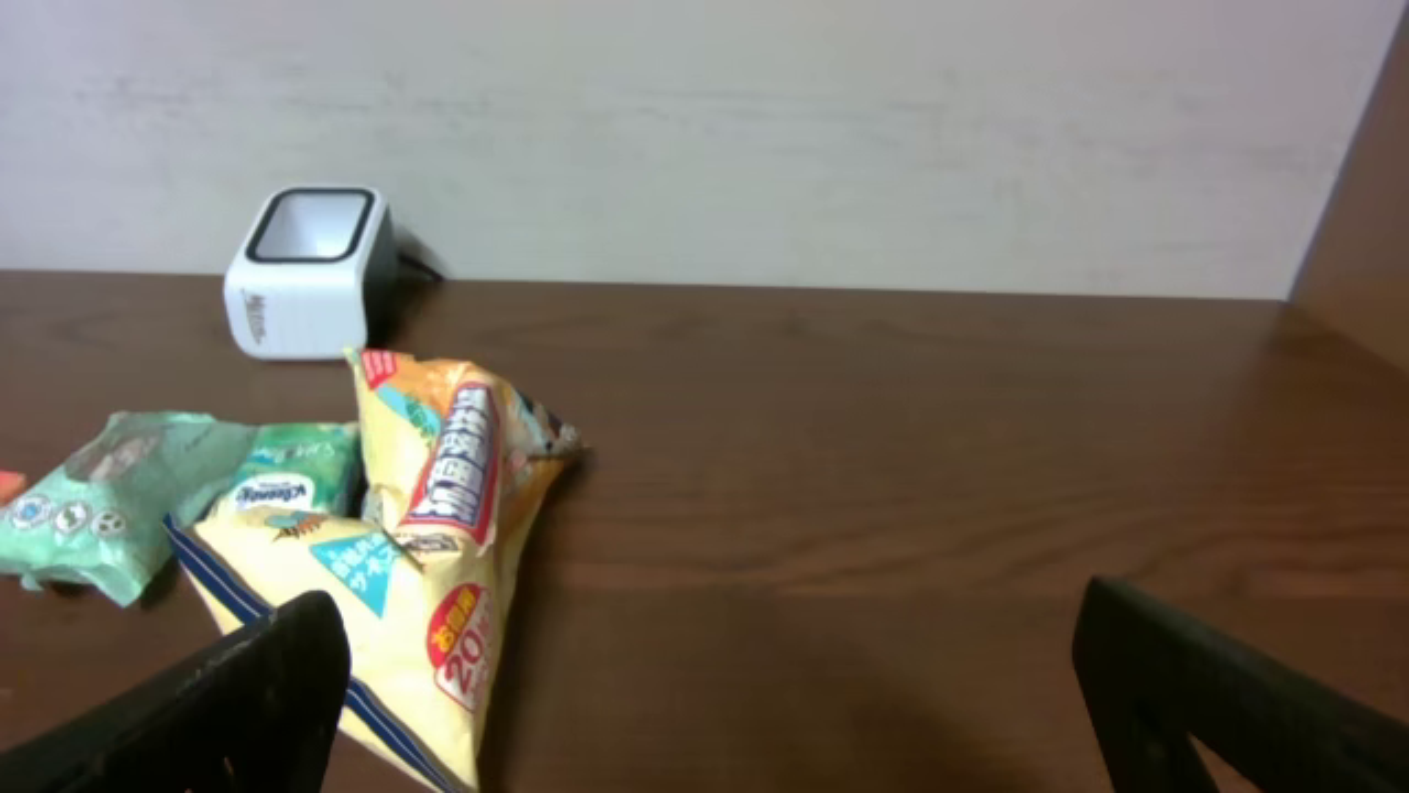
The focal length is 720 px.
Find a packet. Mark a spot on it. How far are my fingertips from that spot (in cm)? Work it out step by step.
Where the fingertips would meet: pixel (696, 655), depth ≈ 9.5 cm
Packet: pixel (80, 527), depth ≈ 28.9 cm
Forward = object depth - fingertip depth = 28.9 - 9.5 = 19.4 cm
Right of the fingertips ≈ -25.3 cm
Down from the fingertips ≈ 2.0 cm
Total distance = √(forward² + right² + down²) = √(19.4² + (-25.3)² + 2.0²) = 31.9 cm
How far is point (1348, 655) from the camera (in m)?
0.291
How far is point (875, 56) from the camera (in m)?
0.513
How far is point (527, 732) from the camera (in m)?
0.256
